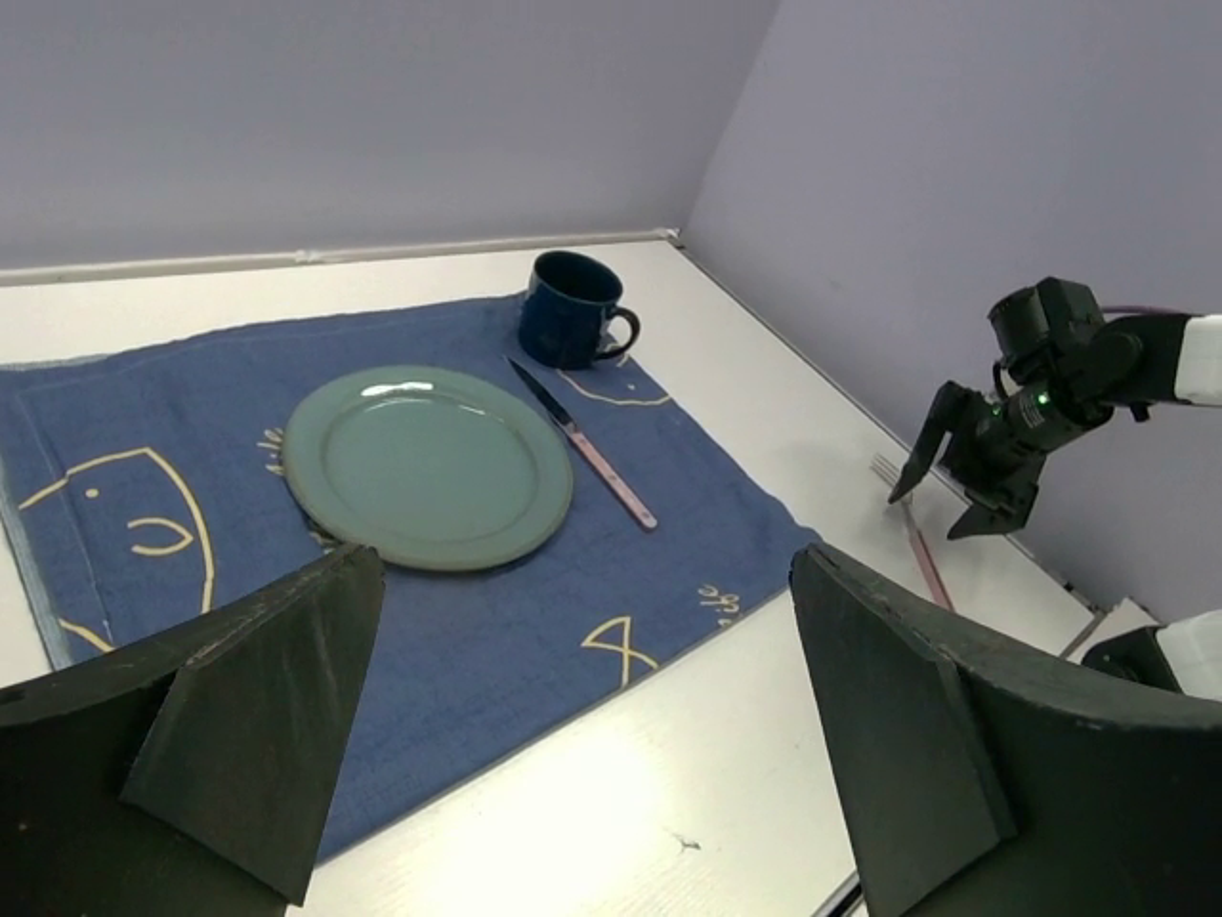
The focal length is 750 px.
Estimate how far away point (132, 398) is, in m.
0.528
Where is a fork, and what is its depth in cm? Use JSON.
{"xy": [881, 463], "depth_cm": 80.6}
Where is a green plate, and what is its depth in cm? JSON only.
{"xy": [426, 467], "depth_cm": 57.5}
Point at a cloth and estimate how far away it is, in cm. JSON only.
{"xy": [149, 511], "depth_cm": 47.0}
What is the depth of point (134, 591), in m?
0.432
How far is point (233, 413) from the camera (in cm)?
54.2
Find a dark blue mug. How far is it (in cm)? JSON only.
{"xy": [569, 306], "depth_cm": 69.0}
